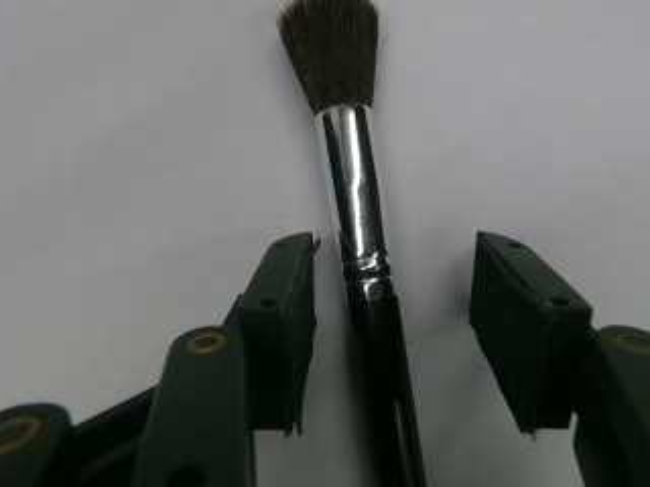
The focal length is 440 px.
Tell me how far into the scene point x=405, y=368 sits, measured from the camera. Use centimeters. Answer in JSON. Answer: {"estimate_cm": 9.7}
What depth would a depth sensor at the camera report for the makeup brush at pixel x=356, y=153, in centimeters? Answer in JSON. Answer: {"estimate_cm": 10.5}
How far away does point x=441, y=141 sit from the point where this was shot, in centimeters? Answer in JSON. Answer: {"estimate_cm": 11.4}
